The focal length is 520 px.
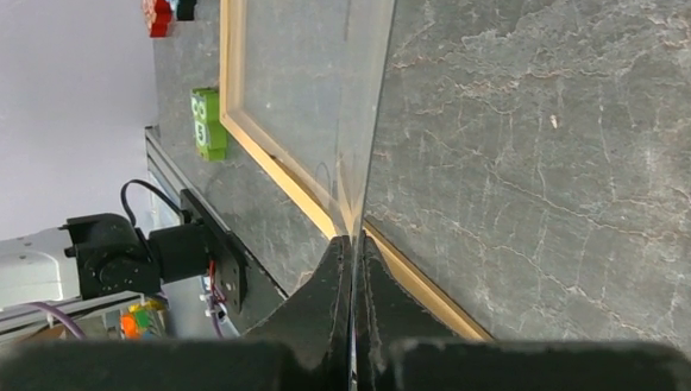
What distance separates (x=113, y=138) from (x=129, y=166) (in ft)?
0.182

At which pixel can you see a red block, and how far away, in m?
[155,7], 0.594 m

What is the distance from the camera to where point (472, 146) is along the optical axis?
23.8cm

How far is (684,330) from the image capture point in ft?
0.561

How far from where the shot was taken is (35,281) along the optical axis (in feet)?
1.596

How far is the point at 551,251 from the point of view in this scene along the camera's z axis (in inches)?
8.34

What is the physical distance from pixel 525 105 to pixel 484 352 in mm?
194

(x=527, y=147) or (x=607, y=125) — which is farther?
(x=527, y=147)

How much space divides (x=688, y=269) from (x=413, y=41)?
0.526ft

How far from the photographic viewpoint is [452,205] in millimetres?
257

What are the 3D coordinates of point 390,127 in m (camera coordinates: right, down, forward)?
(0.026, -0.038, 0.288)

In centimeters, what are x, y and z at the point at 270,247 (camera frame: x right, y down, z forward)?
(-6.7, 4.7, 47.0)

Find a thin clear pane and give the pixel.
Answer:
(321,8)

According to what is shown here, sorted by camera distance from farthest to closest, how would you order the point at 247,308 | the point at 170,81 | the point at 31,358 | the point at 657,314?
the point at 170,81
the point at 247,308
the point at 657,314
the point at 31,358

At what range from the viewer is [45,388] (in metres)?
0.032

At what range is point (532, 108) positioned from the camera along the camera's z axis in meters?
0.207

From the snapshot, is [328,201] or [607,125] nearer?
[607,125]

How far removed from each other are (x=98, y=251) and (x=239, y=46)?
0.247 metres

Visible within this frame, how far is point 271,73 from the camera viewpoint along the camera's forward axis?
0.403 meters
